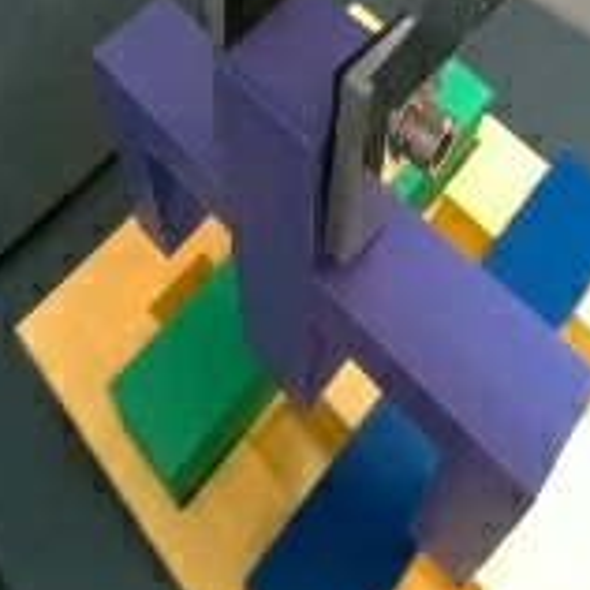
**does point [543, 132] exceed 19 centimeters in distance from the camera**
yes

**So how far away from us is point [584, 210] in this picture? Reply in plain English.**
Point [584, 210] has a depth from the camera of 25.5 centimeters.

**How far is point [20, 121] from point [543, 132]? Reply in plain English.**
A string stretched from point [20, 121] to point [543, 132] would measure 31.9 centimeters.

**Is point [20, 121] less than 40 centimeters away from where the picture was taken?**
yes

**From this vantage point, how far off is point [173, 65]? Reply in plain English.**
The photo places point [173, 65] at a depth of 17.9 centimeters.

**From the camera's point of view, is point [569, 554] or point [345, 229] farther away? Reply in plain English.**
Between point [569, 554] and point [345, 229], the one that lies farther from the camera is point [569, 554].

